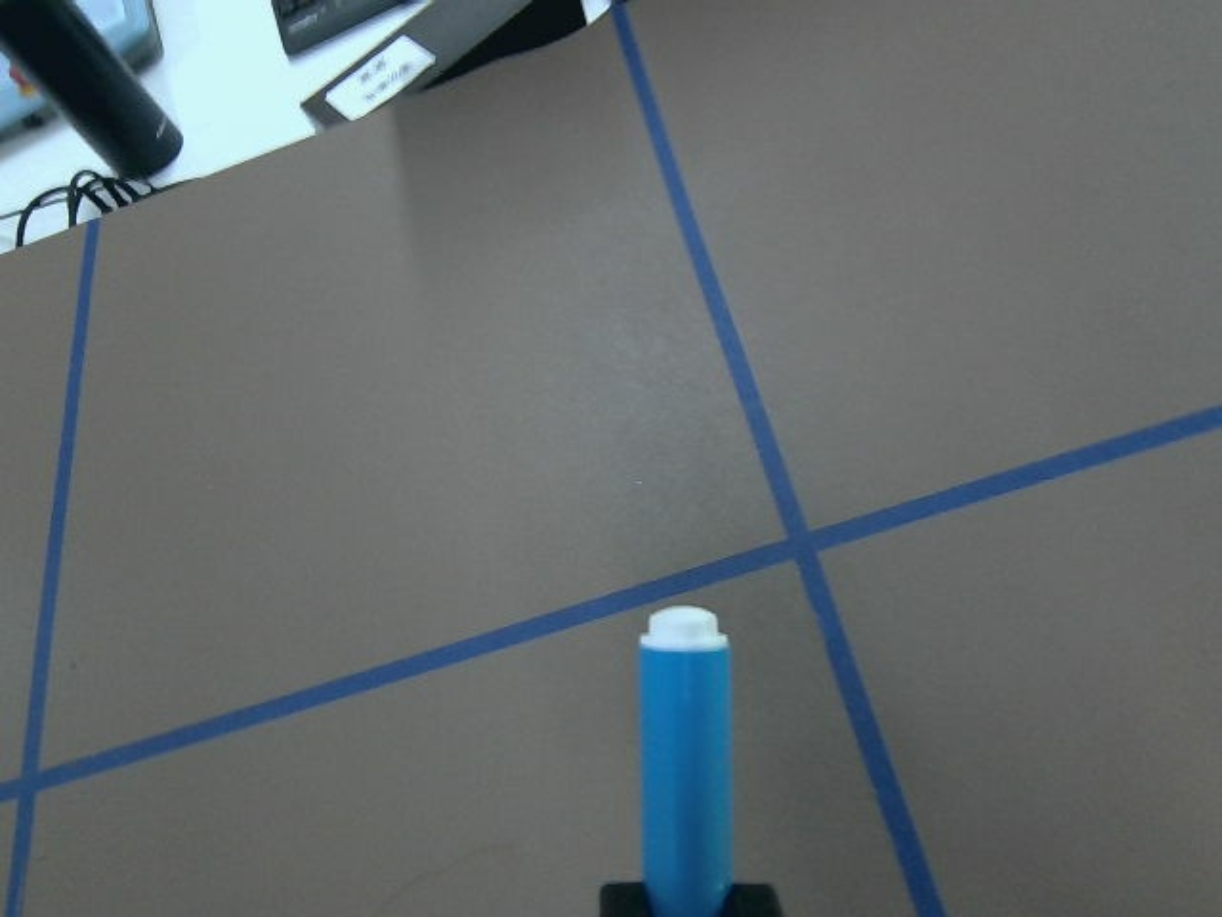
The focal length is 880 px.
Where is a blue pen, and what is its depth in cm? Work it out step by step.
Location: (684, 654)
Edge pixels: (644, 763), (730, 761)
Apparent size = sqrt((730 - 644)^2 + (763 - 761)^2) = 86 px
Real size ≈ 1.6 cm
Distance from the camera = focal length * real size / apparent size = 880 * 1.6 / 86 = 16.4 cm
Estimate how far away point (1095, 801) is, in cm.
34.2
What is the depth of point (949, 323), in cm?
46.8
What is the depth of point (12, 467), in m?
0.637
